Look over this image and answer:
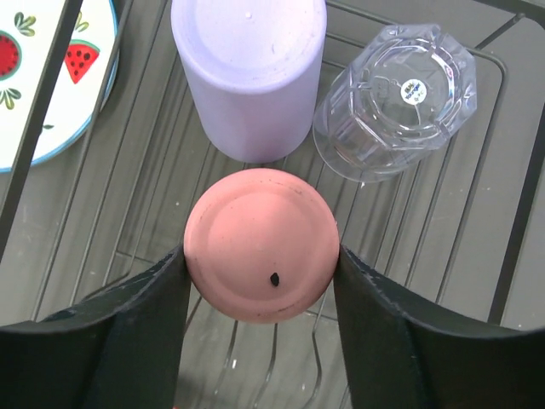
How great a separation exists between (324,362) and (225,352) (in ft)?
0.279

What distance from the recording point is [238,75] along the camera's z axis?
129 millimetres

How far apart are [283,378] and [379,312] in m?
0.229

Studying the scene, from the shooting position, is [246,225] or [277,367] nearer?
[246,225]

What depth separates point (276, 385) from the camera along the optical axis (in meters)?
0.282

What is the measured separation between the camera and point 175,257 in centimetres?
12.3

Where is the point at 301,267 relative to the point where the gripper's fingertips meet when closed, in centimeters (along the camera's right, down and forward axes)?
(1.5, 0.2, -2.2)

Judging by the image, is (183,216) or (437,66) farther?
(183,216)

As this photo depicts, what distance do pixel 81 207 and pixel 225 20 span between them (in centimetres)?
22.1

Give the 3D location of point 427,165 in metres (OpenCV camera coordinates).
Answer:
(0.131, -0.035, 0.281)

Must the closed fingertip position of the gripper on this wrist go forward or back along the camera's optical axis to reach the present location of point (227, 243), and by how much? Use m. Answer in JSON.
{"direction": "back", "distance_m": 0.023}

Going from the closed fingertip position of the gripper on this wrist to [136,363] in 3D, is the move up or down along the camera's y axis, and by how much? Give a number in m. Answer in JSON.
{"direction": "down", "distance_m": 0.018}

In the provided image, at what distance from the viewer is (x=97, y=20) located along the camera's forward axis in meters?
0.266

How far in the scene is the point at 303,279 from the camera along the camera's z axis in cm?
12.7

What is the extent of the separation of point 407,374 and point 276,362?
0.234 m

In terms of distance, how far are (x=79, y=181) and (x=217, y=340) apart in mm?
178

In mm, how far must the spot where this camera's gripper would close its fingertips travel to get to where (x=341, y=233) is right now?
146

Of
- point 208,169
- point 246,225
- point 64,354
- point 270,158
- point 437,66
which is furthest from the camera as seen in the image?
point 208,169

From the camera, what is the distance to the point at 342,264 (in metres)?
0.128

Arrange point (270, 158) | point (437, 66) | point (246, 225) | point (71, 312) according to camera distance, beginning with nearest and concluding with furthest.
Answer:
1. point (71, 312)
2. point (246, 225)
3. point (437, 66)
4. point (270, 158)

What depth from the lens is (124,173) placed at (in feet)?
0.916

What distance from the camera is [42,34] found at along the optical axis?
27.1cm

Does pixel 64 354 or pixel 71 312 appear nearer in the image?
pixel 64 354

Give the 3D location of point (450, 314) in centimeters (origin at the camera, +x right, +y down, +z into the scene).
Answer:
(4.2, 2.5, 7.7)

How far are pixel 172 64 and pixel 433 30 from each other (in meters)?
0.202

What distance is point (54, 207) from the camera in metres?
0.279

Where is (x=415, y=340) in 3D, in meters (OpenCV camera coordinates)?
(0.028, 0.026, 0.066)
